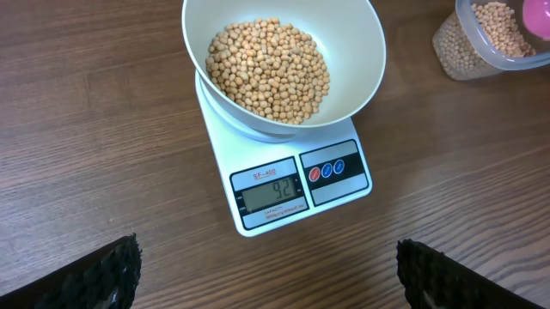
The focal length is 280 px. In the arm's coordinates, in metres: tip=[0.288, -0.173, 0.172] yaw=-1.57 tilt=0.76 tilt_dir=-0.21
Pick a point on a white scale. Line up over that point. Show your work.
White scale: at (293, 177)
Going straight down, the gripper lands at: (236, 243)
Offset right in the image: about 0.052 m
Offset up in the image: about 0.063 m
Image right, in the arm's axes = (cos(yaw), sin(yaw)) = (cos(-1.57), sin(-1.57)) = (0.001, -1.000)
Image up, in the arm's axes = (-sin(yaw), cos(yaw)) = (1.000, 0.001)
Move = offset right * image right + offset up * image up = 0.052 * (0.001, -1.000) + 0.063 * (1.000, 0.001) = (0.063, -0.052) m
Target = tip + move = (0.288, -0.173) + (0.063, -0.052) = (0.351, -0.225) m
Distance to move = sqrt(0.063^2 + (-0.052)^2) = 0.082 m
Lined up before the move (within 0.02 m)? 0.082 >= 0.02, so no
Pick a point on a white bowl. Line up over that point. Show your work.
White bowl: at (340, 22)
Going straight down, the gripper lands at: (236, 243)
Offset right in the image: about 0.086 m
Offset up in the image: about 0.208 m
Image right, in the arm's axes = (cos(yaw), sin(yaw)) = (cos(-1.57), sin(-1.57)) = (0.001, -1.000)
Image up, in the arm's axes = (-sin(yaw), cos(yaw)) = (1.000, 0.001)
Move = offset right * image right + offset up * image up = 0.086 * (0.001, -1.000) + 0.208 * (1.000, 0.001) = (0.208, -0.086) m
Target = tip + move = (0.288, -0.173) + (0.208, -0.086) = (0.496, -0.259) m
Distance to move = sqrt(0.208^2 + (-0.086)^2) = 0.225 m
Lined up before the move (within 0.02 m)? 0.225 >= 0.02, so no
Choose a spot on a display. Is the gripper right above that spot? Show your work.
Display: at (273, 192)
Going straight down, the gripper lands at: (236, 243)
Offset right in the image: about 0.032 m
Offset up in the image: about 0.047 m
Image right, in the arm's axes = (cos(yaw), sin(yaw)) = (cos(-1.57), sin(-1.57)) = (0.001, -1.000)
Image up, in the arm's axes = (-sin(yaw), cos(yaw)) = (1.000, 0.001)
Move = offset right * image right + offset up * image up = 0.032 * (0.001, -1.000) + 0.047 * (1.000, 0.001) = (0.047, -0.032) m
Target = tip + move = (0.288, -0.173) + (0.047, -0.032) = (0.335, -0.205) m
Distance to move = sqrt(0.047^2 + (-0.032)^2) = 0.057 m
Lined up (within 0.02 m)? 0.057 >= 0.02, so no
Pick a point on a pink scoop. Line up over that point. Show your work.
Pink scoop: at (535, 21)
Going straight down, the gripper lands at: (236, 243)
Offset right in the image: about 0.321 m
Offset up in the image: about 0.244 m
Image right, in the arm's axes = (cos(yaw), sin(yaw)) = (cos(-1.57), sin(-1.57)) = (0.001, -1.000)
Image up, in the arm's axes = (-sin(yaw), cos(yaw)) = (1.000, 0.001)
Move = offset right * image right + offset up * image up = 0.321 * (0.001, -1.000) + 0.244 * (1.000, 0.001) = (0.244, -0.321) m
Target = tip + move = (0.288, -0.173) + (0.244, -0.321) = (0.532, -0.494) m
Distance to move = sqrt(0.244^2 + (-0.321)^2) = 0.403 m
Lined up before the move (within 0.02 m)? 0.403 >= 0.02, so no
